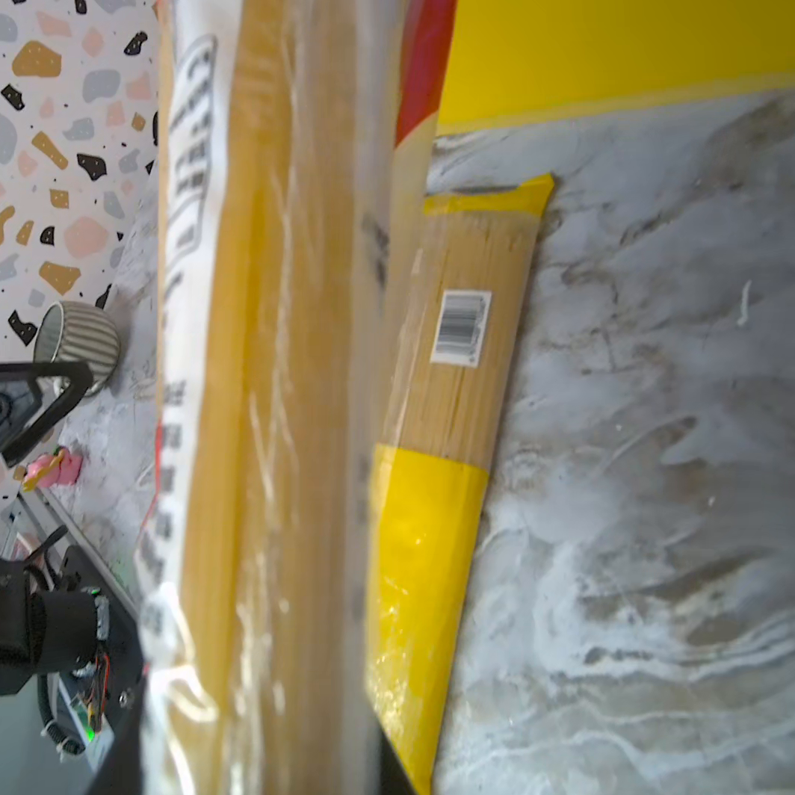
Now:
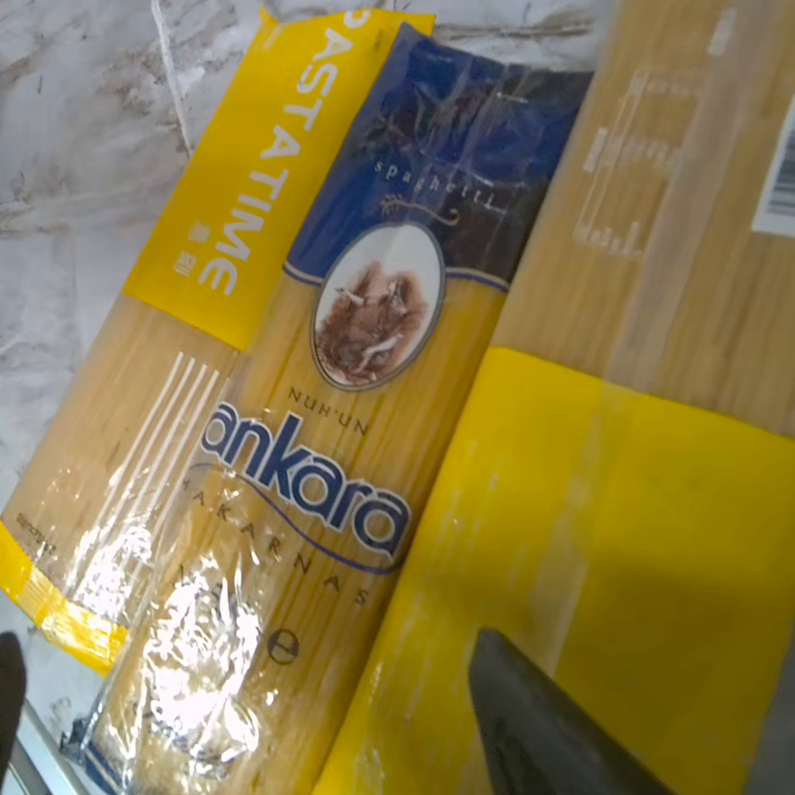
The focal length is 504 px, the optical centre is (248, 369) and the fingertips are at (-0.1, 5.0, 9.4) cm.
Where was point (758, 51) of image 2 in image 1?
[432, 271]
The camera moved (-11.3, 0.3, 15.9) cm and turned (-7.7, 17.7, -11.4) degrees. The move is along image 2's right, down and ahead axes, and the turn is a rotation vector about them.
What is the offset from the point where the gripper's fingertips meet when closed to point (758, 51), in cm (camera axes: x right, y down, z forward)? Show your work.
Same point in image 1: (432, 271)
Lens distortion: small
Corrected for the turn = (432, 271) rotated by (7.7, -17.7, 11.4) degrees = (294, 230)
Parallax in x = 294 - 758 = -464 px
Pixels from centre = 294 - 248 = 46 px
Depth = (focal length × move right - pixels from centre × move ahead) / parallax = (504 × (-11.3) - 46 × 15.9) / (-464) = (-5695.2 - 731.4) / (-464) = -6426.6 / (-464) = 13.9 cm
Right of the camera ≈ 14.1 cm
Down from the camera ≈ -8.2 cm
Offset = (right, down, depth) - fingertips = (14.1, -8.2, 13.9) - (-0.1, 5.0, 9.4) = (14.2, -13.2, 4.5) cm
Between the fingers? no
